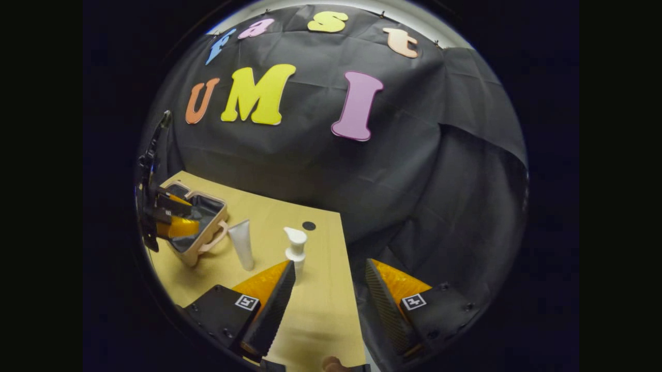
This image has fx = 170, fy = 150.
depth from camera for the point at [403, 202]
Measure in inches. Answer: 33.4 in.
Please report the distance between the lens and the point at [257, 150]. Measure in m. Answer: 0.690 m.
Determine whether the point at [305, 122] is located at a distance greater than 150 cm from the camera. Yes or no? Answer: No.
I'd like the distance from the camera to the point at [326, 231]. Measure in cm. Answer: 67.0 cm.
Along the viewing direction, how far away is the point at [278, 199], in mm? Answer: 818 mm.
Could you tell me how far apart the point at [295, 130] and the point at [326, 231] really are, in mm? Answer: 494 mm.
